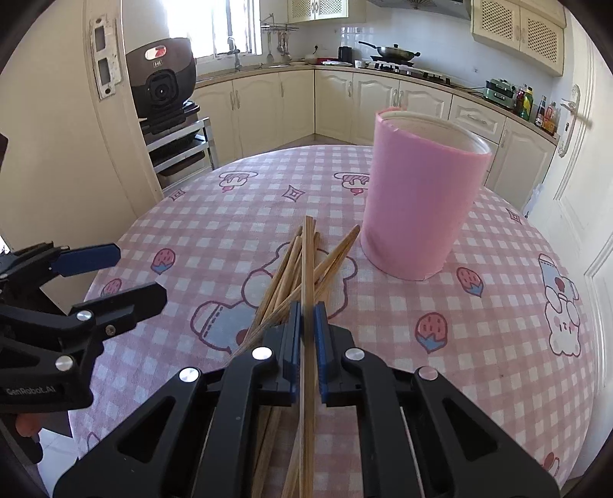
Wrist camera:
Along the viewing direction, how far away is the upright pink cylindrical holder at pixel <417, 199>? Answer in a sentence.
It's 0.123 metres away.

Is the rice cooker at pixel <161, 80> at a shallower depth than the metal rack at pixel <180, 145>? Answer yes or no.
yes

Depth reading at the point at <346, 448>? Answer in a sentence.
It's about 0.093 metres away.

